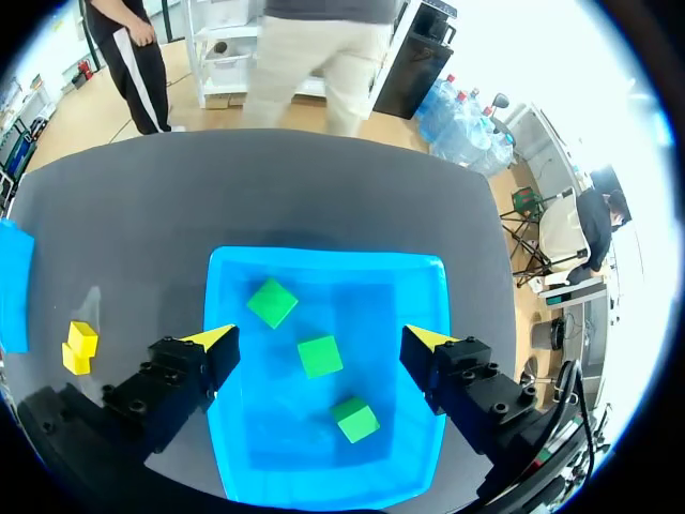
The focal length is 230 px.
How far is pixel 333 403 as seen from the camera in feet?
0.58

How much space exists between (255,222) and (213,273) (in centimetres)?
10.0

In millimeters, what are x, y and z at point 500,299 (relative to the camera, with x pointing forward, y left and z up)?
(250, -244, -70)

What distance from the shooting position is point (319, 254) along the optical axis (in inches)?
5.61

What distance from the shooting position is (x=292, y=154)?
246 mm

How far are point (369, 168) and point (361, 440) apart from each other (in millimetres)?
306

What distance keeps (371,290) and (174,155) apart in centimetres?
28.5

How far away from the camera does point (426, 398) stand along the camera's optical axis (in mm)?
77

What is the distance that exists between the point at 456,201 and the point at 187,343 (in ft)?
1.08

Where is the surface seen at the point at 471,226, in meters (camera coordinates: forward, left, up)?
(0.271, -0.199, 0.033)

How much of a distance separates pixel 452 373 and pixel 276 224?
0.641 feet

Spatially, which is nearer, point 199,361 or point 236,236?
point 199,361

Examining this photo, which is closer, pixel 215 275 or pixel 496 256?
pixel 215 275

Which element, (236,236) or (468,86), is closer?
(236,236)

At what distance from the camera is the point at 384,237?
23.7cm

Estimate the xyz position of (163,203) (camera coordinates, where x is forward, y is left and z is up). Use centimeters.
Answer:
(20.2, 18.7, 5.2)

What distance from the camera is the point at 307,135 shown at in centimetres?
25.9

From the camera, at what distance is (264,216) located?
0.22 metres

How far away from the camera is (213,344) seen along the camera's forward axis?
7.9 cm

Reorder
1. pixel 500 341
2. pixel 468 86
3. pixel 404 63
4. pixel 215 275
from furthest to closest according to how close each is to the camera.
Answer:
pixel 468 86 > pixel 404 63 > pixel 500 341 > pixel 215 275

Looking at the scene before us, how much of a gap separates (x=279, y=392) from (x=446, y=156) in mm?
1447

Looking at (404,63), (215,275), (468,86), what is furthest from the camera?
(468,86)

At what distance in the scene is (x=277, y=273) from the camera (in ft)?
0.55
